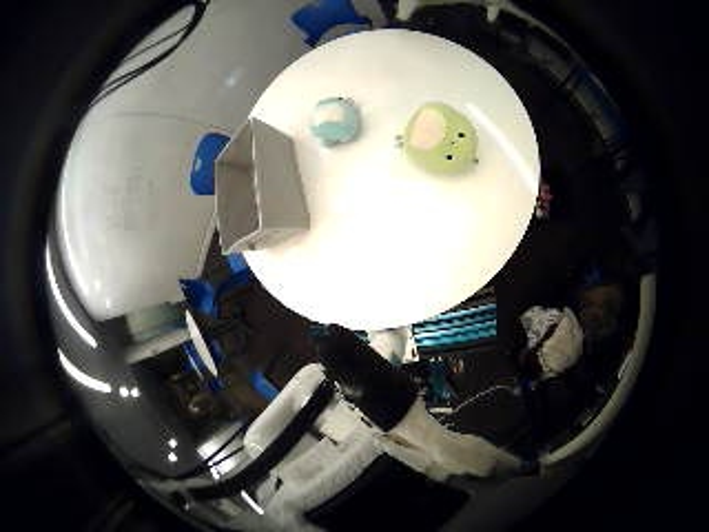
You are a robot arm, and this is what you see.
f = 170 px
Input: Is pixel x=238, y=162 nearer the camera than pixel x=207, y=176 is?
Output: Yep.
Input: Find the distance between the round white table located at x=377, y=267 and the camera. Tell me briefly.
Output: 0.391 meters, roughly.
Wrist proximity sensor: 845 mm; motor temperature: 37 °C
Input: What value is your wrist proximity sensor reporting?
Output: 845 mm
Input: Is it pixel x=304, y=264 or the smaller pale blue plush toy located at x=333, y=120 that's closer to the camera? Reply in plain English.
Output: The smaller pale blue plush toy located at x=333, y=120, I think.
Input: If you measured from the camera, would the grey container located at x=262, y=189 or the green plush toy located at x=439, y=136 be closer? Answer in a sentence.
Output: The nearer one is the green plush toy.
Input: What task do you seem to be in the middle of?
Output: Probably putting toys into a box
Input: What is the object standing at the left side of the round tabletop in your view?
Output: An open grey box
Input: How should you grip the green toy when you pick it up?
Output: Close the gripper gently around its body, since it looks soft and can be squeezed.
